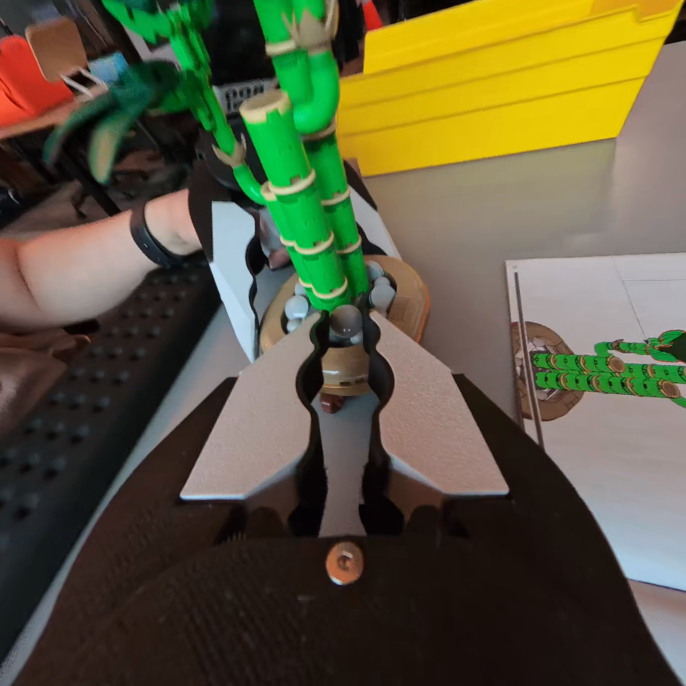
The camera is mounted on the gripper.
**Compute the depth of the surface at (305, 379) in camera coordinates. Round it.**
Roughly 0.10 meters.

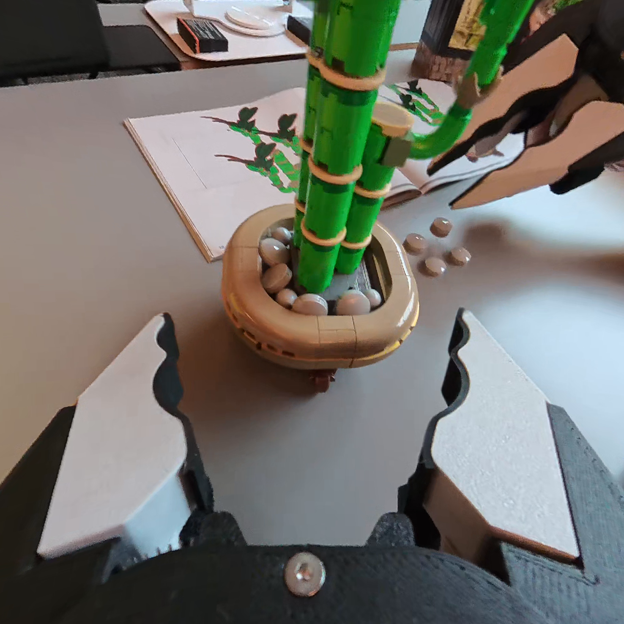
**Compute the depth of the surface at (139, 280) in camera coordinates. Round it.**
Roughly 0.21 meters.

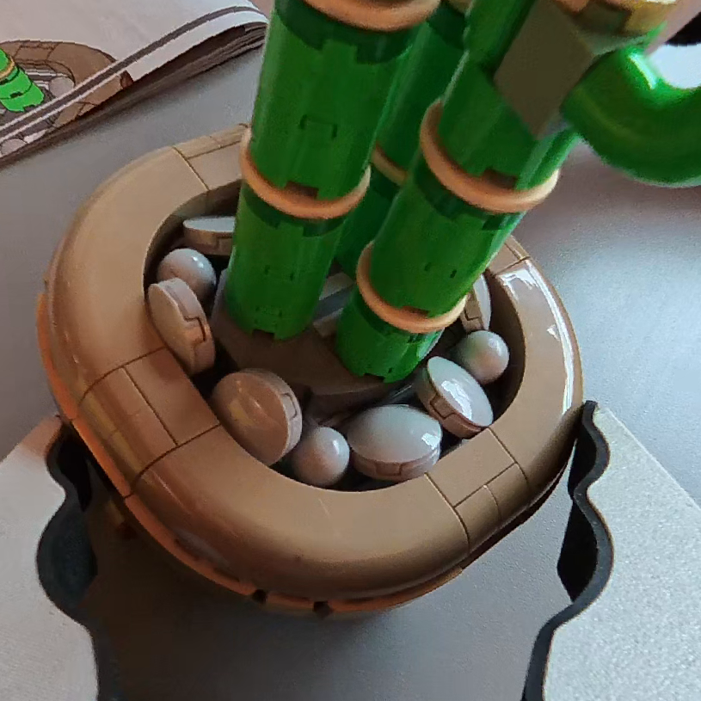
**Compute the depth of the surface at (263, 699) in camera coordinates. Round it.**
Roughly 0.14 meters.

